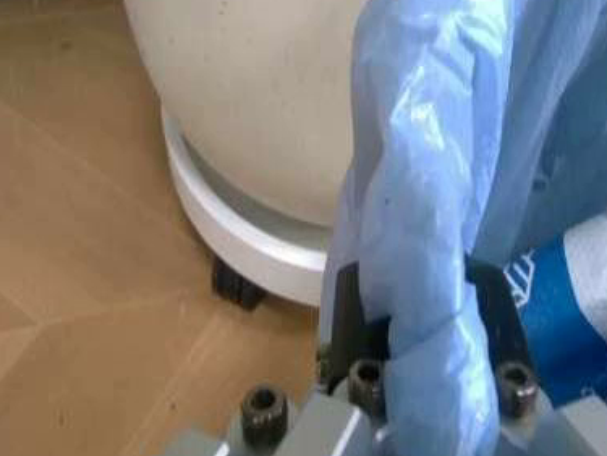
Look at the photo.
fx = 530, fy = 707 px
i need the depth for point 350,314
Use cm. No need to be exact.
11 centimetres
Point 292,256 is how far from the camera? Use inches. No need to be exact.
18 inches
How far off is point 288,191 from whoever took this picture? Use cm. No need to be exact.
41 centimetres
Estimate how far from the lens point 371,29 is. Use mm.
106 millimetres
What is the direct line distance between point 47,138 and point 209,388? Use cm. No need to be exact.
33 centimetres
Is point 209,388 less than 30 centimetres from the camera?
No
